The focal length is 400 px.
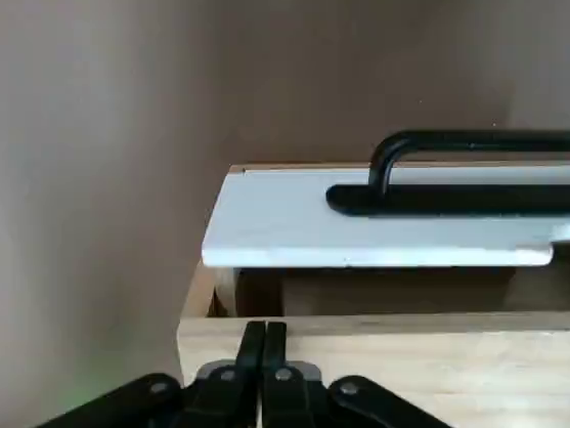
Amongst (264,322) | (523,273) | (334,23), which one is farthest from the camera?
(334,23)

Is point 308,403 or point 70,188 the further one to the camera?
point 70,188

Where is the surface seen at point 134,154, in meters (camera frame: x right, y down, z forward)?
(-0.128, -0.051, 0.338)

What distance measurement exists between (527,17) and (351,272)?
238 millimetres

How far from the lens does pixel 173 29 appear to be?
0.29 m

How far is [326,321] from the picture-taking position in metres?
0.17

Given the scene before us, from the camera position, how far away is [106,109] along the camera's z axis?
32.2cm

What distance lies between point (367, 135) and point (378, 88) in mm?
38

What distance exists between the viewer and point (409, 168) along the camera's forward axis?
0.25 metres

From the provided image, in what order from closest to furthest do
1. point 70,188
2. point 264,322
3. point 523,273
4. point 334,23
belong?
1. point 264,322
2. point 523,273
3. point 334,23
4. point 70,188

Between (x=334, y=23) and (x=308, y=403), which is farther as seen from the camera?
(x=334, y=23)

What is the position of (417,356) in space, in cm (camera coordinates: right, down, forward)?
(5.5, 5.9, 16.3)

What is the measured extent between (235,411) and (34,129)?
1.066ft

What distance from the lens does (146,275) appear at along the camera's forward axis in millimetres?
393

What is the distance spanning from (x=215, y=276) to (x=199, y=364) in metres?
0.04

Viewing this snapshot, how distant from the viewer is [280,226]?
20.2 cm

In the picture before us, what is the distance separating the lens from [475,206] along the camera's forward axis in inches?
7.73

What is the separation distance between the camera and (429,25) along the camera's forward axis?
29.3cm

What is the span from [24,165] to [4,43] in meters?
0.10

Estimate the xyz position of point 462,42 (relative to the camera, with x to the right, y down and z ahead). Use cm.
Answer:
(13.5, -13.0, 29.8)

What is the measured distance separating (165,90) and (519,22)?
0.27 metres

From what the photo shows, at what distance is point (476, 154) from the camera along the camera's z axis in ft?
1.05

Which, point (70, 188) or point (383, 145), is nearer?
point (383, 145)
